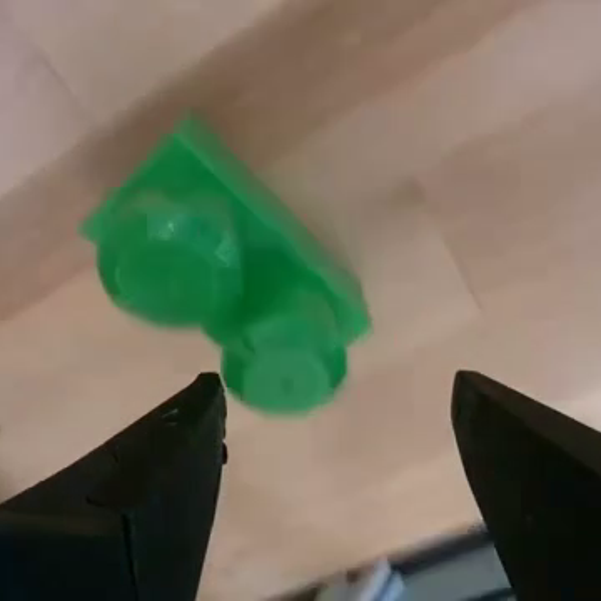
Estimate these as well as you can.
With the gripper as reference, the green block near column 216, row 266 sits to the left.
Counting only the direction the gripper points, the green block near column 216, row 266 is ahead of the jaw tips by 6 millimetres.
